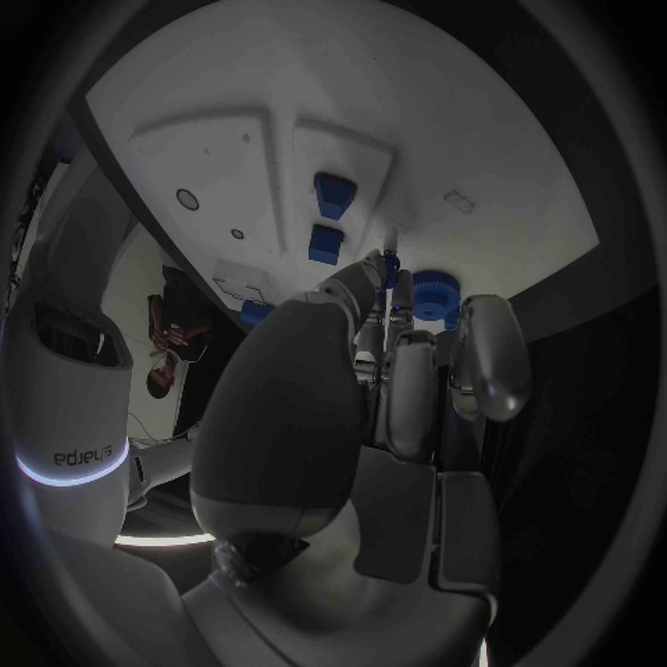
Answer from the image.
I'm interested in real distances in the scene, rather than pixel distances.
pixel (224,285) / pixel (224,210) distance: 116 mm.
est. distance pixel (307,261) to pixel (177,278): 1298 mm.
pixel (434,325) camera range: 241 mm.
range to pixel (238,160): 85 mm.
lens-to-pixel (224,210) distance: 121 mm.
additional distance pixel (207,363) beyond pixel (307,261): 1198 mm.
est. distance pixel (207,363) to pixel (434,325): 1666 mm.
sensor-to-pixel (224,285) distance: 218 mm.
